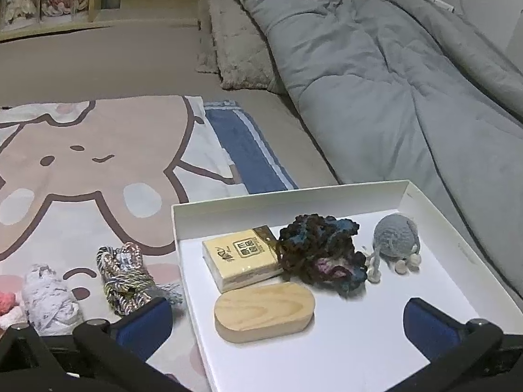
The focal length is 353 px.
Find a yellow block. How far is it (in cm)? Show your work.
Position in the image: (239, 259)
Edges: (208, 267), (275, 252)
Size in pixels = √((275 - 208)² + (267 - 252)²) = 69 px
True size ≈ 6.8 cm
Depth = focal length · true size / size in pixels = 353 · 6.8 / 69 = 34.8 cm
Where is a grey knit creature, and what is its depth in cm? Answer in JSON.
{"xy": [393, 238], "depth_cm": 38.2}
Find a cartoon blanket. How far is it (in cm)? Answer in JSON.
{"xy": [53, 167], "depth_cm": 39.5}
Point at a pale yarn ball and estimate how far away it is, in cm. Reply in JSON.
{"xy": [50, 299], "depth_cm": 24.2}
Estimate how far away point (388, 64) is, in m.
0.633
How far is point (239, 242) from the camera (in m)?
0.348
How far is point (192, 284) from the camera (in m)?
0.331
